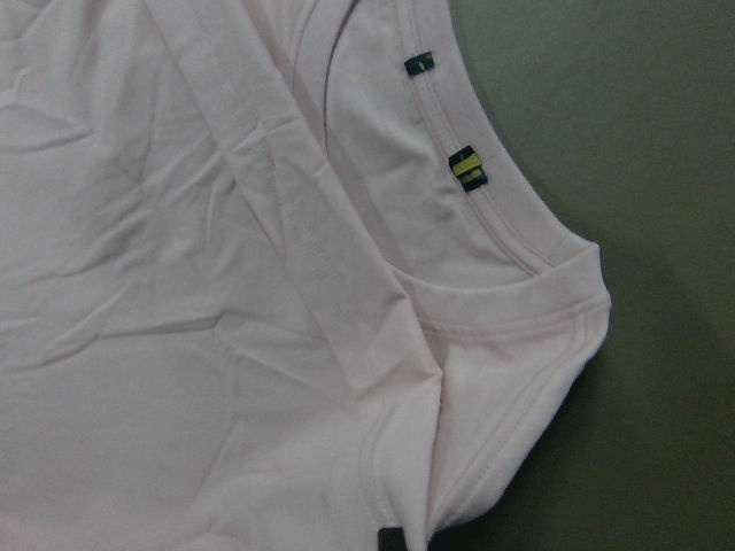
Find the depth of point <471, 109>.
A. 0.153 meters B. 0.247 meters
B.
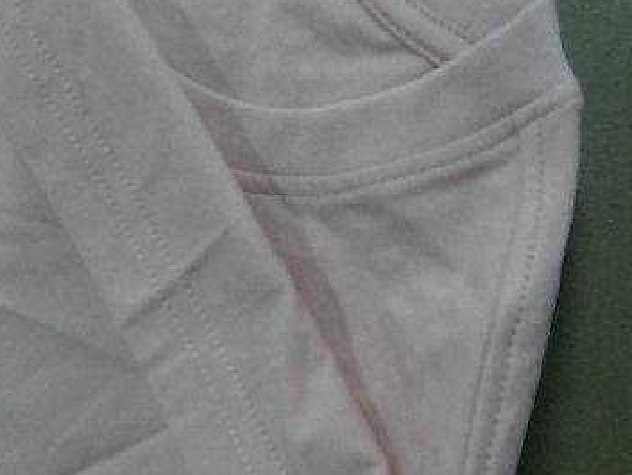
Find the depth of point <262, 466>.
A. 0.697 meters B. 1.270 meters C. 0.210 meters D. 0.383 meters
C.
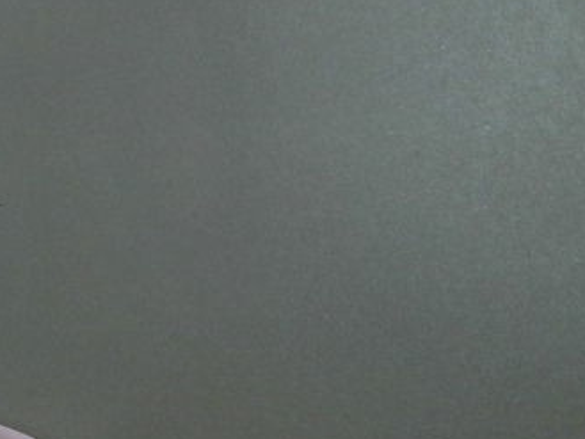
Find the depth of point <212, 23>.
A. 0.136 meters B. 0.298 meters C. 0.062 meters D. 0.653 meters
B.
